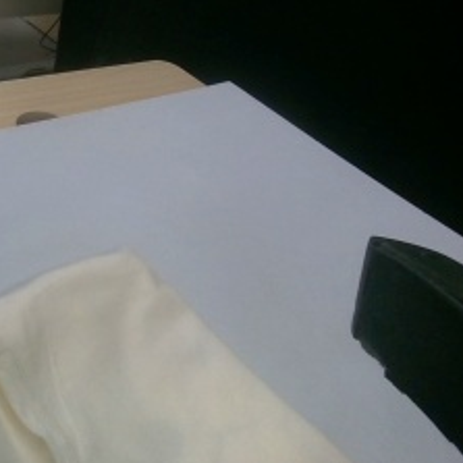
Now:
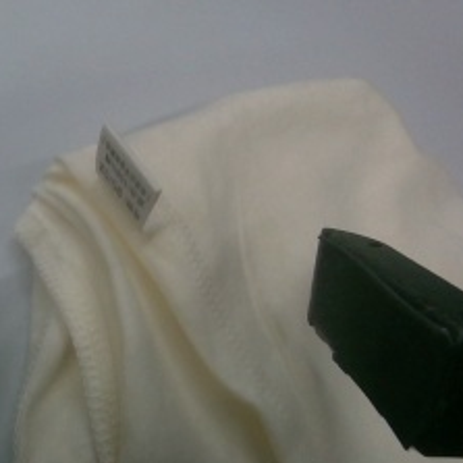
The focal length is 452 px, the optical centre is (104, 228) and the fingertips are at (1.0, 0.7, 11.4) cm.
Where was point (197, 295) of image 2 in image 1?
[19, 386]
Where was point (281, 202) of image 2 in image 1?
[75, 329]
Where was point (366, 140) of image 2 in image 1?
[126, 286]
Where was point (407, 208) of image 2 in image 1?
[152, 323]
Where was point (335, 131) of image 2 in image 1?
[107, 285]
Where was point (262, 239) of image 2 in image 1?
[62, 352]
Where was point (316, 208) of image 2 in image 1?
[95, 332]
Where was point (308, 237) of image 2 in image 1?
[88, 348]
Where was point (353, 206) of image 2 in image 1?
[119, 327]
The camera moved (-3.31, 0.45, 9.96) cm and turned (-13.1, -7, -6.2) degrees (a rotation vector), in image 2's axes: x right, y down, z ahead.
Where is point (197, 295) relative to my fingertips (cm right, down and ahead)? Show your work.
Same point in image 1: (19, 386)
Lens distortion: small
Corrected for the turn = (19, 386) rotated by (13.1, 7, 6.2) degrees = (68, 269)
Parallax in x = 68 - 197 = -129 px
Pixels from centre = 68 - 104 = -36 px
Depth = (focal length * move right - pixels from centre * move ahead) / parallax = (452 * (-3.31) - (-36) * 9.96) / (-129) = (-1496.12 - (-358.56)) / (-129) = -1137.56 / (-129) = 8.8 cm
Right of the camera = (x - centre x) * depth / focal length = (197 - 104) * 8.8 / 452 = 1.8 cm
Down from the camera = (y - centre y) * depth / focal length = (295 - 228) * 8.8 / 452 = 1.3 cm
From the fingertips = (right, down, depth) - fingertips = (1.8, 1.3, 8.8) - (1.0, 0.7, 11.4) = (0.8, 0.6, -2.6) cm
Between the fingers? maybe
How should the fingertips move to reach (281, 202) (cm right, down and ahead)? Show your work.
Same point in image 1: (75, 329)
Lens distortion: small
Corrected for the turn = (75, 329) rotated by (13.1, 7, 6.2) degrees = (126, 223)
Parallax in x = 126 - 281 = -155 px
Pixels from centre = 126 - 104 = 22 px
Depth = (focal length * move right - pixels from centre * move ahead) / parallax = (452 * (-3.31) - 22 * 9.96) / (-155) = (-1496.12 - 219.12) / (-155) = -1715.24 / (-155) = 11.1 cm
Right of the camera = (x - centre x) * depth / focal length = (281 - 104) * 11.1 / 452 = 4.3 cm
Down from the camera = (y - centre y) * depth / focal length = (202 - 228) * 11.1 / 452 = -0.6 cm
From the fingertips = (right, down, depth) - fingertips = (4.3, -0.6, 11.1) - (1.0, 0.7, 11.4) = (3.3, -1.3, -0.3) cm
Between the fingers? maybe
